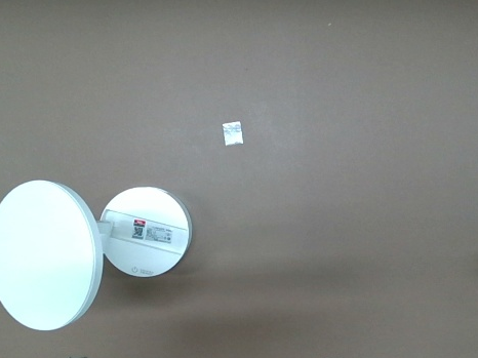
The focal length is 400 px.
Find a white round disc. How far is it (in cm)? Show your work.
Pixel: (45, 249)
Endpoints: (45, 181), (45, 329)
Size in pixels = 329 - 181 = 148 px
Actual size ~ 11.7 cm
Distance = focal length * actual size / size in pixels = 400 * 11.7 / 148 = 31.6 cm
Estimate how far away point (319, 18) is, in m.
0.53
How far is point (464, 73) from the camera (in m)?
0.53
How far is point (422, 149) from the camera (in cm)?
54.0
